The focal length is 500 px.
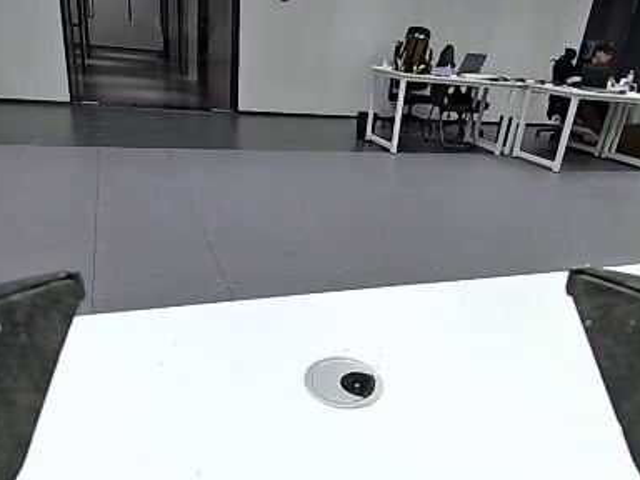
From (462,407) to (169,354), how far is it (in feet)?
0.77

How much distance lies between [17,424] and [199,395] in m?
0.30

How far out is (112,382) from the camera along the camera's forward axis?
370 mm

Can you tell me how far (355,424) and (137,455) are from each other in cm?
14.1

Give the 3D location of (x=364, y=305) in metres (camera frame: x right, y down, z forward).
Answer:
(0.046, 0.068, 0.517)

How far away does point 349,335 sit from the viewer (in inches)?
18.01

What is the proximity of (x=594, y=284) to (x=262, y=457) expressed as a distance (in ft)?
0.91

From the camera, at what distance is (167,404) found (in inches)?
13.91

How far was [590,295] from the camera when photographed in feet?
0.28

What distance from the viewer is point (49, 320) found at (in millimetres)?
88

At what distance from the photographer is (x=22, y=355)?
81mm

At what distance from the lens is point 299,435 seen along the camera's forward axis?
1.094 feet

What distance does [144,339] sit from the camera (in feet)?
1.39

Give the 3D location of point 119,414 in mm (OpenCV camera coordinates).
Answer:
(-133, 117, 341)

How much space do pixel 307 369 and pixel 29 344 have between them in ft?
1.10

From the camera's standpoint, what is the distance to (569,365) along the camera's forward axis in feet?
1.44

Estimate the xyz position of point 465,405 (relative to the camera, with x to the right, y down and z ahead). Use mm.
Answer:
(112, 128, 374)
